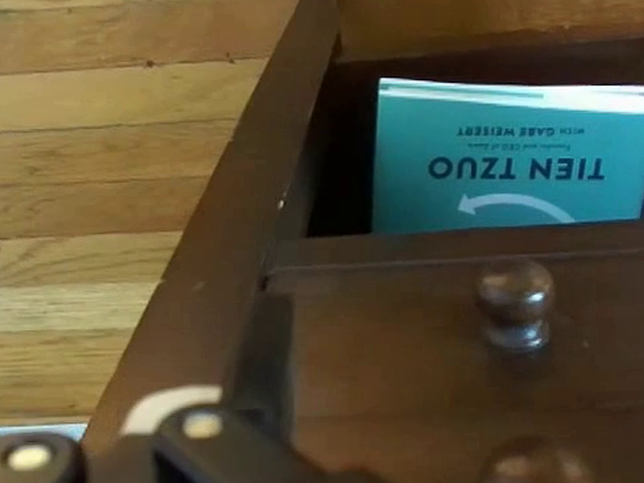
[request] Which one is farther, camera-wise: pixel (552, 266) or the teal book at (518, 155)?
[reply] Probably the teal book at (518, 155).
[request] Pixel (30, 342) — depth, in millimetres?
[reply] Around 979mm.
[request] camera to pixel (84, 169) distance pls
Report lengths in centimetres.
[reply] I'd say 87.5cm.
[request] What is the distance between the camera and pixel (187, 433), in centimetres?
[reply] Somewhere near 11.4cm.
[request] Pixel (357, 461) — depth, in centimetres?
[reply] That's 27.6cm.
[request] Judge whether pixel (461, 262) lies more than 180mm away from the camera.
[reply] yes
